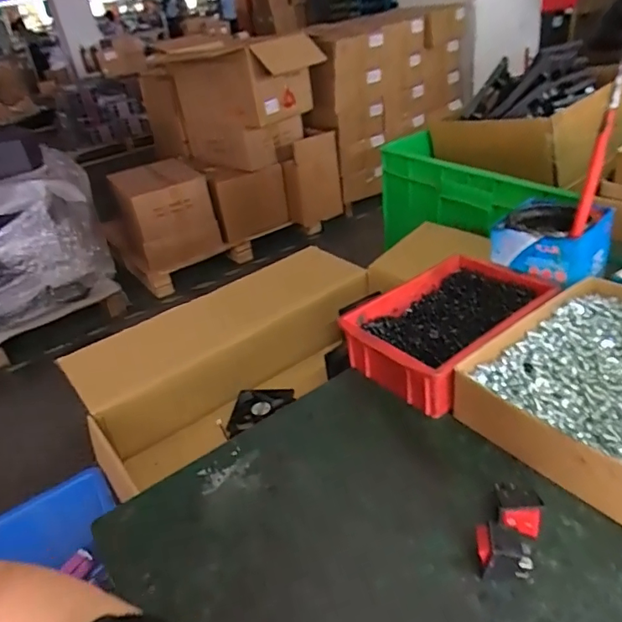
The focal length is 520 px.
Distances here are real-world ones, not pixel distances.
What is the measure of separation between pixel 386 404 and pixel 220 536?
0.625 ft

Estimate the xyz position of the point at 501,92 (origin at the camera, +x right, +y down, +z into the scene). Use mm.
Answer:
(427, -489, 1170)

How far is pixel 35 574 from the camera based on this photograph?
30.7 centimetres

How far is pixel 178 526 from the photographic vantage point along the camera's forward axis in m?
0.413

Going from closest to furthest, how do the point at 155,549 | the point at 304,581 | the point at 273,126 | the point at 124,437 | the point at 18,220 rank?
the point at 304,581
the point at 155,549
the point at 124,437
the point at 18,220
the point at 273,126

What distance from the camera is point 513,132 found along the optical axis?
110.9 centimetres

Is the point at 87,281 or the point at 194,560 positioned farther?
the point at 87,281

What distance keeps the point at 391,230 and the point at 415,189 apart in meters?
0.120

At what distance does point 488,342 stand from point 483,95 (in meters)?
0.875

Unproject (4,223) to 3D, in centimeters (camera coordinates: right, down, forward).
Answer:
(-128.3, -36.7, 218.7)

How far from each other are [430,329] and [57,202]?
2.256 meters

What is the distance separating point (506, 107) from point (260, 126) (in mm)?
1666

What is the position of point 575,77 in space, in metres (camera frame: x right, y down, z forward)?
(0.601, -0.530, 1.186)

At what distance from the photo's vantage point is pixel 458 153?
121.3cm

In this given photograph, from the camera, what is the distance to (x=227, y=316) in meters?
0.917

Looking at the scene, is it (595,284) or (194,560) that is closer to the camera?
(194,560)

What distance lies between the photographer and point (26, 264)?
2213 millimetres

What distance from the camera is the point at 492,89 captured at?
115.0 centimetres

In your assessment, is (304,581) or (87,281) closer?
(304,581)

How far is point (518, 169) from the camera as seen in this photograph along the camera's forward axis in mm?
1206

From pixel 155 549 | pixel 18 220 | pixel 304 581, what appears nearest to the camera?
pixel 304 581

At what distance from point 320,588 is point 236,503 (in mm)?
104

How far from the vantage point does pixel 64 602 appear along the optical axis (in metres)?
0.287
